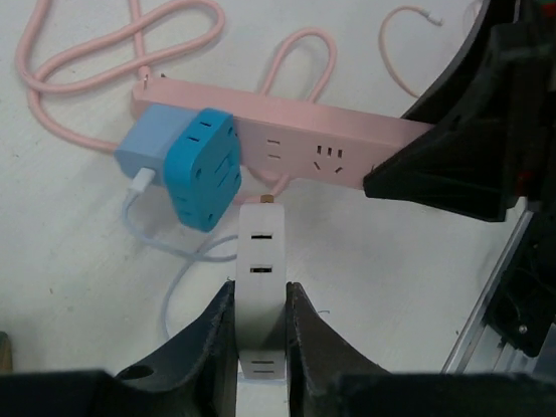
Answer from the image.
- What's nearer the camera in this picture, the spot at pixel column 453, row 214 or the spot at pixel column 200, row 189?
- the spot at pixel column 200, row 189
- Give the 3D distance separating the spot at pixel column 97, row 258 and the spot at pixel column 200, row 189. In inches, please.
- around 5.4 inches
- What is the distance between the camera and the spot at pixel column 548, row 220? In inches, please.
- around 16.8 inches
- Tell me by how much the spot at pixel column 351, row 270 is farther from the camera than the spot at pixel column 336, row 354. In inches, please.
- around 11.0 inches
